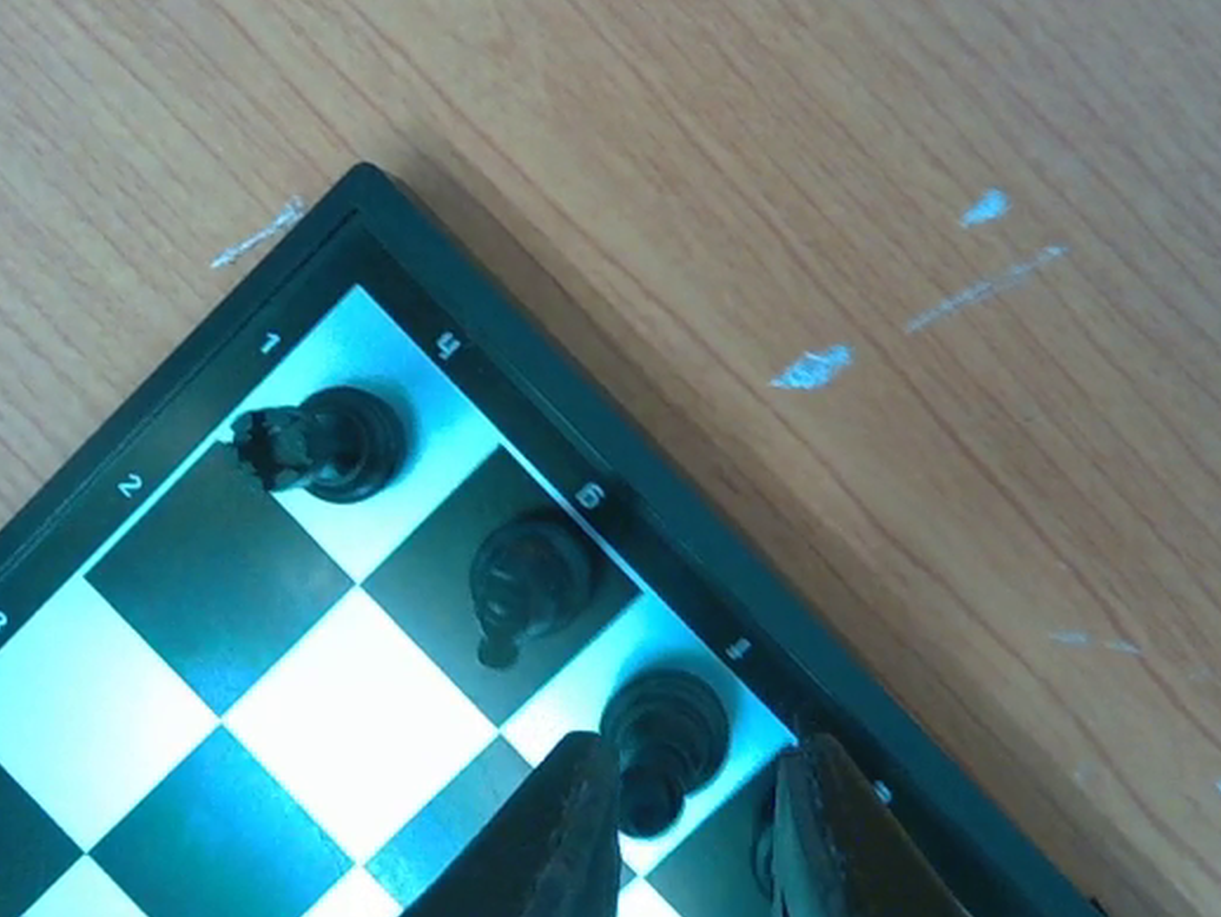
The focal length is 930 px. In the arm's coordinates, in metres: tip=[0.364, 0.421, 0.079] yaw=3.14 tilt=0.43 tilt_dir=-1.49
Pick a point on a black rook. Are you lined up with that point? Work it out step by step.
Black rook: at (319, 444)
Going straight down, the gripper lands at: (719, 680)
Gap right in the image ≈ -0.052 m
Gap up in the image ≈ 0.035 m
Image right, in the arm's axes = (cos(yaw), sin(yaw)) = (cos(3.14), sin(3.14)) = (-1.000, 0.002)
Image up, in the arm's axes = (-sin(yaw), cos(yaw)) = (-0.002, -1.000)
Move = gap right · image right + gap up · image up = -0.052 · (-1.000, 0.002) + 0.035 · (-0.002, -1.000) = (0.052, -0.035) m
Target = tip + move = (0.364, 0.421) + (0.052, -0.035) = (0.416, 0.386) m
Length of the move = √(0.052² + (-0.035)²) = 0.063 m
Lined up (within 0.02 m)? 0.063 ≥ 0.02, so no
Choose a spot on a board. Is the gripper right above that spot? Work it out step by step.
Board: at (177, 602)
Going straight down, the gripper lands at: (719, 680)
Gap right in the image ≈ -0.084 m
Gap up in the image ≈ 0.010 m
Image right, in the arm's axes = (cos(yaw), sin(yaw)) = (cos(3.14), sin(3.14)) = (-1.000, 0.002)
Image up, in the arm's axes = (-sin(yaw), cos(yaw)) = (-0.002, -1.000)
Move = gap right · image right + gap up · image up = -0.084 · (-1.000, 0.002) + 0.010 · (-0.002, -1.000) = (0.084, -0.010) m
Target = tip + move = (0.364, 0.421) + (0.084, -0.010) = (0.448, 0.411) m
Length of the move = √(0.084² + (-0.010)²) = 0.085 m
Lined up (within 0.02 m)? 0.085 ≥ 0.02, so no
